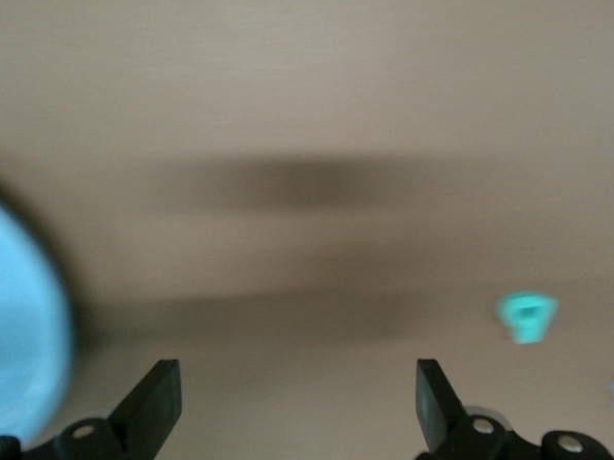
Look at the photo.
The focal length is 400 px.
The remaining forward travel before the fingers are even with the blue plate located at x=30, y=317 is 6cm.
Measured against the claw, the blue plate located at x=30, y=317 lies left.
